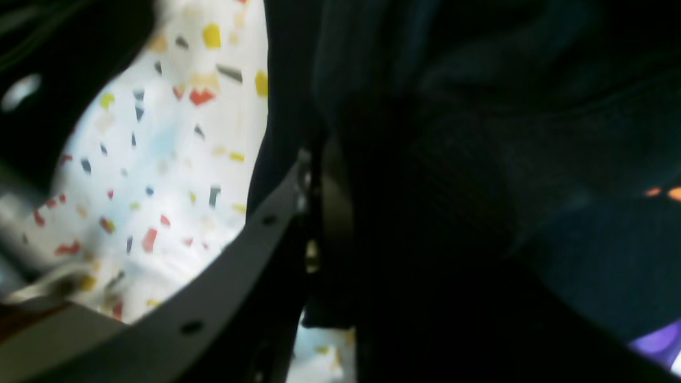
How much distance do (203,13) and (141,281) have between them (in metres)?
0.176

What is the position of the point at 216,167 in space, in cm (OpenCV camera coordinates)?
(-7.1, -1.4, 22.3)

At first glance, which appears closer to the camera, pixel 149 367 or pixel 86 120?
pixel 149 367

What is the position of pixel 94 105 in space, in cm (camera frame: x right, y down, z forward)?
(-14.8, -5.2, 23.6)

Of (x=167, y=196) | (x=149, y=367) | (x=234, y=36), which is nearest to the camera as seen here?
(x=149, y=367)

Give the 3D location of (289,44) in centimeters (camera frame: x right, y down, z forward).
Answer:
(-2.3, -6.7, 17.4)

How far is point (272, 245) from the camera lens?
0.081 metres

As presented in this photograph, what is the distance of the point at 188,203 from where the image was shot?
0.235 metres

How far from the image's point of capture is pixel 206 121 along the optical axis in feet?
0.711

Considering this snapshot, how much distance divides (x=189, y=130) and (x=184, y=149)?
0.012 metres

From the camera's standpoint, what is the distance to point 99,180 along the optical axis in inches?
9.88

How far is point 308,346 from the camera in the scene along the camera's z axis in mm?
232

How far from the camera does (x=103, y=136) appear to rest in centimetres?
24.1

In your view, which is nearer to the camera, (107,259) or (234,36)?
(234,36)

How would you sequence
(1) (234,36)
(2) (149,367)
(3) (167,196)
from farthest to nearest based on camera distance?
(3) (167,196) > (1) (234,36) > (2) (149,367)

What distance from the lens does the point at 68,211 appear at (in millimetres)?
265

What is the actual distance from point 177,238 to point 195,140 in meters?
0.066

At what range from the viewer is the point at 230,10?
195 mm

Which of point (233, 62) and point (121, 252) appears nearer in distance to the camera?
point (233, 62)

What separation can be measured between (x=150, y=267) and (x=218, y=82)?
13.3 cm

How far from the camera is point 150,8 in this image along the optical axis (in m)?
0.206

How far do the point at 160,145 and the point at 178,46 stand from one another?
0.059 metres
